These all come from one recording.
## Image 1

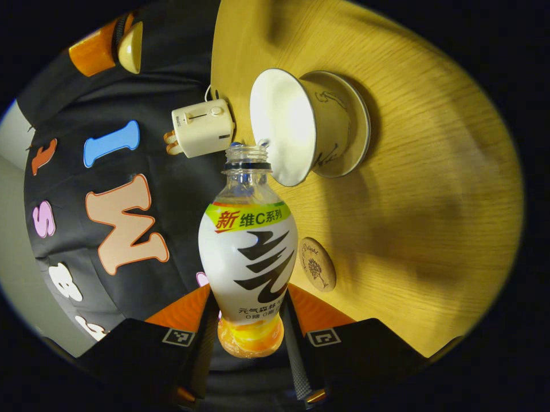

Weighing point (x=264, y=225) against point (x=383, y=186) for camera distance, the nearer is point (x=264, y=225).
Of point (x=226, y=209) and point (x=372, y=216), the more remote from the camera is point (x=372, y=216).
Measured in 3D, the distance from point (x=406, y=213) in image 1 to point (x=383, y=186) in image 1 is 28 mm.
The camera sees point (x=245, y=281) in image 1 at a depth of 82 mm.
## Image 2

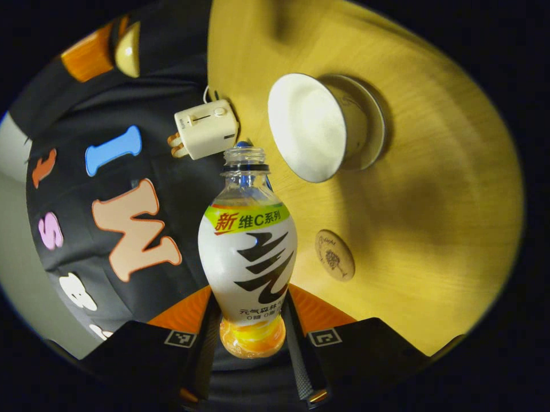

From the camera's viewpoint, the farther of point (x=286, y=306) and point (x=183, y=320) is point (x=286, y=306).
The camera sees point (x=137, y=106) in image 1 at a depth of 528 mm.
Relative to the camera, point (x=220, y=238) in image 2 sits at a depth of 79 mm.
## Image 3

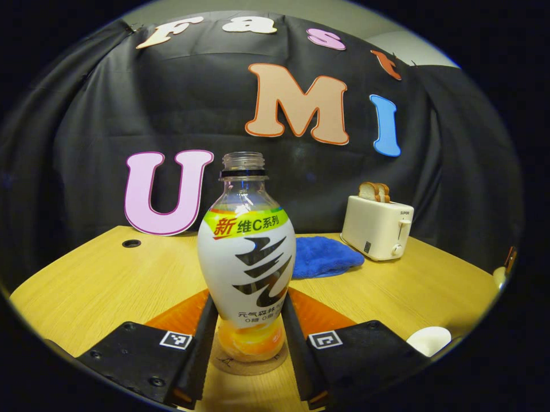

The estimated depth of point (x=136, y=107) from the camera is 373 mm.
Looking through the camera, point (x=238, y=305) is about 84 mm away.
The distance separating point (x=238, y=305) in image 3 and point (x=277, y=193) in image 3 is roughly 484 mm.
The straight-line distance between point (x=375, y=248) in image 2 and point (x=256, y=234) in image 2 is 151 mm.
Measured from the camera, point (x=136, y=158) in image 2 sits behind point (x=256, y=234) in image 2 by 461 mm.
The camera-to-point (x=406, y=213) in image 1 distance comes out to 103 mm.
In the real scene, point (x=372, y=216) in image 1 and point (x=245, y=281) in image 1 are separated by 113 mm, point to point.
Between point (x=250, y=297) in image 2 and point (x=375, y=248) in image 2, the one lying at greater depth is point (x=375, y=248) in image 2.
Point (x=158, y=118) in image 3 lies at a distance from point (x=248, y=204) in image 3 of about 554 mm.
